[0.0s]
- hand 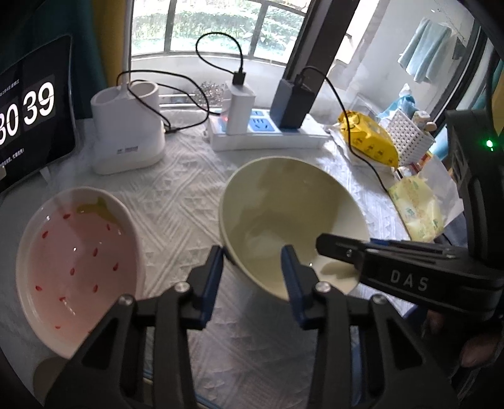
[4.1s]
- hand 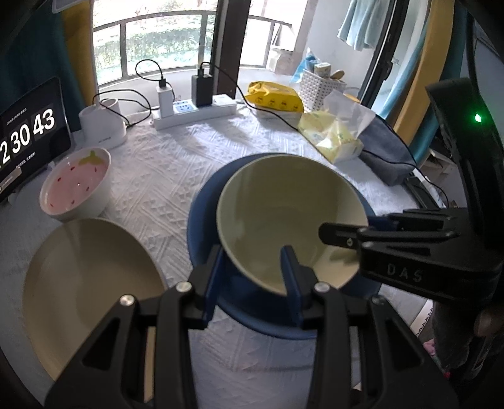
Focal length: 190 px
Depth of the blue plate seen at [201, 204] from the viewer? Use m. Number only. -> 0.142
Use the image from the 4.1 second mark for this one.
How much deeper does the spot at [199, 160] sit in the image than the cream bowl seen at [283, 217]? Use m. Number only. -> 0.105
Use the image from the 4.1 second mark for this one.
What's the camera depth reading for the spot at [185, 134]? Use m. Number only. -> 0.330
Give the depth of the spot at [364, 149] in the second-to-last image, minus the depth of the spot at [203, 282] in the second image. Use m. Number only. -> 0.194
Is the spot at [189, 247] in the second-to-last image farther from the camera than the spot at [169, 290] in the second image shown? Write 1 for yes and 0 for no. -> 1
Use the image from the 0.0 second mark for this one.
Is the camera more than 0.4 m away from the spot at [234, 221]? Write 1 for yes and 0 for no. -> 0
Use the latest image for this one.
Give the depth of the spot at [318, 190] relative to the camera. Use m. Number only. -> 0.172
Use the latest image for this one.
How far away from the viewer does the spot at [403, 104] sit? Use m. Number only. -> 0.689
